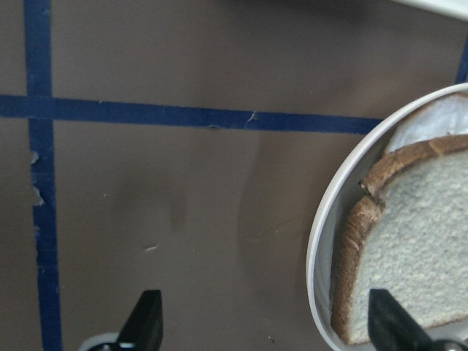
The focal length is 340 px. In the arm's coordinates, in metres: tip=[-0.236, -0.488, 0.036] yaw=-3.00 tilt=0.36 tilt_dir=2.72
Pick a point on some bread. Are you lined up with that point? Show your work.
Bread: pixel (405, 239)
Spot straight below the gripper: (233, 252)
Gap right in the picture ≈ 0.090 m
Gap up in the picture ≈ 0.009 m
Picture right, in the arm's axes = (cos(yaw), sin(yaw)) = (cos(-3.00), sin(-3.00)) = (-0.990, -0.141)
Picture up, in the arm's axes = (-sin(yaw), cos(yaw)) = (0.141, -0.990)
Move = gap right * picture right + gap up * picture up = 0.090 * (-0.990, -0.141) + 0.009 * (0.141, -0.990) = (-0.088, -0.022) m
Goal = tip + move = (-0.236, -0.488) + (-0.088, -0.022) = (-0.324, -0.510) m
Distance to move = sqrt((-0.088)^2 + (-0.022)^2) = 0.091 m
Lined up (within 0.02 m)? 0.091 >= 0.02, so no
